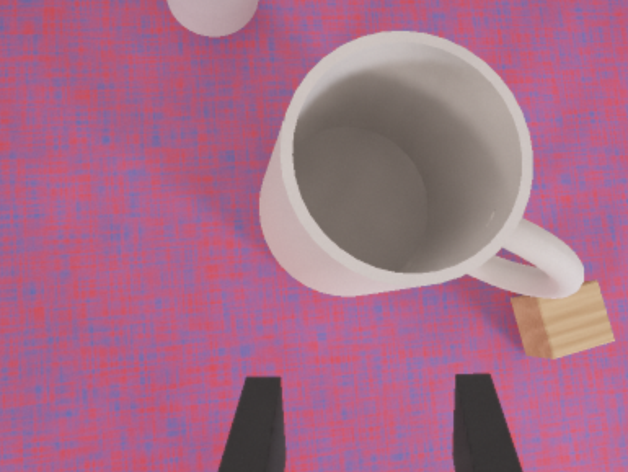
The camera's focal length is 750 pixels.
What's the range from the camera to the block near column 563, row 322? Roughly 262 mm.
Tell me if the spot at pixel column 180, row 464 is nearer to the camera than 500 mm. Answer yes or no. Yes
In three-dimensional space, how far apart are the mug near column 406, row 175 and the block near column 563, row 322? I'd say 77 mm.
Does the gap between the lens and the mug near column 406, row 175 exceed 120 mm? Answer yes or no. Yes
